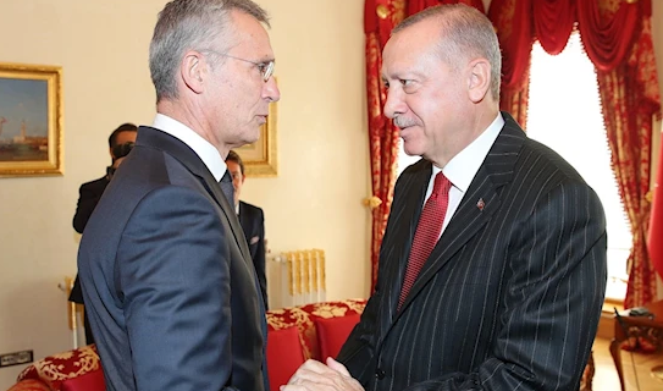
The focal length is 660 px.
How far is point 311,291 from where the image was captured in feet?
20.1

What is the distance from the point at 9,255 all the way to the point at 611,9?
5.68m

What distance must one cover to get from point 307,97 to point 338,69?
49cm

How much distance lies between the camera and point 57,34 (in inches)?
190

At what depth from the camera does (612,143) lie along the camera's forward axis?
20.9ft

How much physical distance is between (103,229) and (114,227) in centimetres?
4

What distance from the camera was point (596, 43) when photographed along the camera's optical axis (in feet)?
20.9

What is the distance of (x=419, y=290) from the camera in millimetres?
1677

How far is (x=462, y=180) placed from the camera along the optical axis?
1841mm

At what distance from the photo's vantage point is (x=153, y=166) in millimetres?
1302

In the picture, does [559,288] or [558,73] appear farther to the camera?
[558,73]

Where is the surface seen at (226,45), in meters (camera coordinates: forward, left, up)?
(1.46, 0.23, 0.33)

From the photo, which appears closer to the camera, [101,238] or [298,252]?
[101,238]

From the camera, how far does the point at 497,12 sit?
7.37 metres

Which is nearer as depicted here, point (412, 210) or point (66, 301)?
point (412, 210)

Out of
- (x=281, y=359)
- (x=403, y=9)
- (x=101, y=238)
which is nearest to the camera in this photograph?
(x=101, y=238)

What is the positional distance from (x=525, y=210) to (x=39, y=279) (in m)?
4.18

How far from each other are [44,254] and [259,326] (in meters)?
3.87

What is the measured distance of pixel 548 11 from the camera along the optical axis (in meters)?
6.79

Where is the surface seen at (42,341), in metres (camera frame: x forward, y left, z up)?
(4.83, 2.10, -1.06)

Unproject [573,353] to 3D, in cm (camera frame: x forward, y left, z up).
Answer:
(147, -54, -35)

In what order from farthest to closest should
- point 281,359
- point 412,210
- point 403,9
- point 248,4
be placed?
point 403,9, point 281,359, point 412,210, point 248,4

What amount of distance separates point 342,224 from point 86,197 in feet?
9.77
